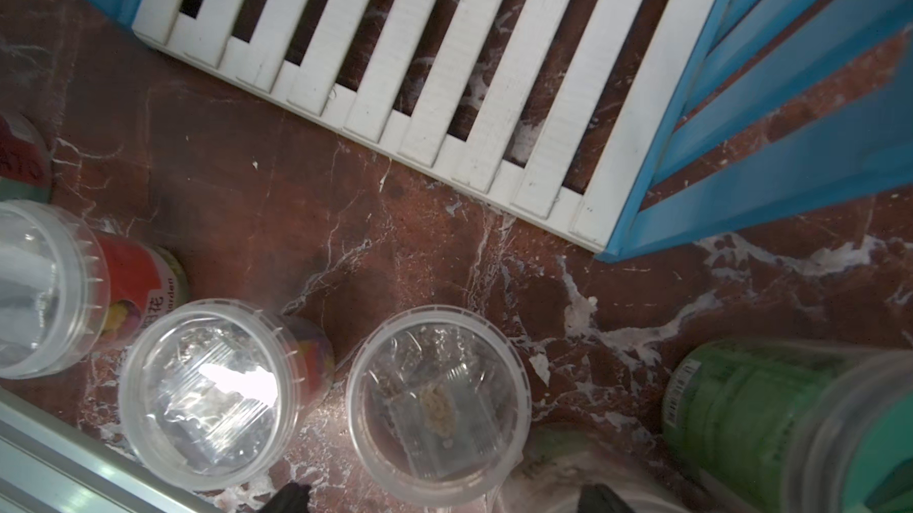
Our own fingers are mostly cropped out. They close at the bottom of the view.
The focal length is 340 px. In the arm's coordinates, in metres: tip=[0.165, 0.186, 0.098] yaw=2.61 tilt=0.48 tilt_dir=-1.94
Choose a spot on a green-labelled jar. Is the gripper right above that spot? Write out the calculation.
Green-labelled jar: pixel (806, 427)
Where the gripper would land: (453, 447)
Offset right in the image ≈ 0.114 m
Offset up in the image ≈ 0.014 m
Image right, in the arm's axes = (cos(yaw), sin(yaw)) = (cos(2.61), sin(2.61)) = (-0.862, 0.507)
Image up, in the arm's axes = (-sin(yaw), cos(yaw)) = (-0.507, -0.862)
Move = offset right × image right + offset up × image up = 0.114 × (-0.862, 0.507) + 0.014 × (-0.507, -0.862) = (-0.105, 0.046) m
Goal = tip + move = (0.165, 0.186) + (-0.105, 0.046) = (0.060, 0.232) m
Distance to move = √((-0.105)² + 0.046²) = 0.115 m
Lined up (within 0.02 m)? 0.115 ≥ 0.02, so no
